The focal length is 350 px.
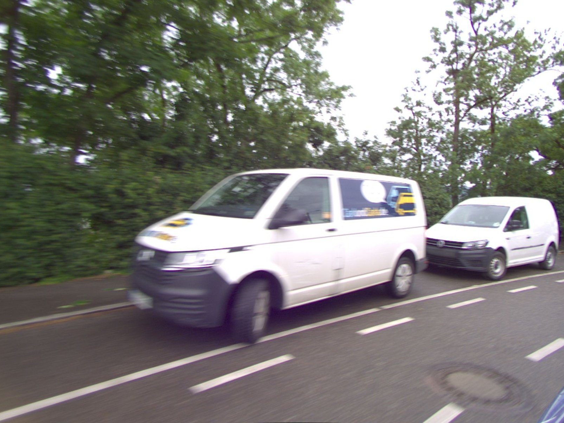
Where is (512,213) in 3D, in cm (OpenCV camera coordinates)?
(519, 5, 761)

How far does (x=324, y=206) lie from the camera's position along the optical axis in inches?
184

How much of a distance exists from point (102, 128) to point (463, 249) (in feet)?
26.4

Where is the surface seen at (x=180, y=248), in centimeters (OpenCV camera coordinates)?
(-100, 36, 355)

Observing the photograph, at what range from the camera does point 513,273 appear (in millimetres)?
7798

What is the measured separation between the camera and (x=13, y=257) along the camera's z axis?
19.1ft

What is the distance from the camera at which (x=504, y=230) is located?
7372 mm

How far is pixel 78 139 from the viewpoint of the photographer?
7833 millimetres

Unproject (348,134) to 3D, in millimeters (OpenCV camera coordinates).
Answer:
(2380, -2650, 12376)

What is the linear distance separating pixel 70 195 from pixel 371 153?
29.7ft

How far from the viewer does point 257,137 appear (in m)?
10.2

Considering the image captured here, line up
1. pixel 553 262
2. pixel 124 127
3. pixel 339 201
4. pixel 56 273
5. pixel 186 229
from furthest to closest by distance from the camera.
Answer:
pixel 553 262 > pixel 124 127 > pixel 56 273 > pixel 339 201 > pixel 186 229

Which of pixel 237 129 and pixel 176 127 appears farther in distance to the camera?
pixel 237 129

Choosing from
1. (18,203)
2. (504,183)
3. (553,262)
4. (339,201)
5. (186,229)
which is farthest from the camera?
(504,183)

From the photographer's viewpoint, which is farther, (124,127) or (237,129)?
(237,129)

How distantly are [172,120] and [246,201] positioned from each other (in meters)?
4.80

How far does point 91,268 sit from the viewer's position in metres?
6.64

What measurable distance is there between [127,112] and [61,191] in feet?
6.86

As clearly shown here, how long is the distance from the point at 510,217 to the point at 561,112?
1462cm

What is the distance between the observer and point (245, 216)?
12.4 ft

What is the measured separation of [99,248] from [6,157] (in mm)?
2037

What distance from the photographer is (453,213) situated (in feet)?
29.1

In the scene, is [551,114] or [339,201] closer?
[339,201]
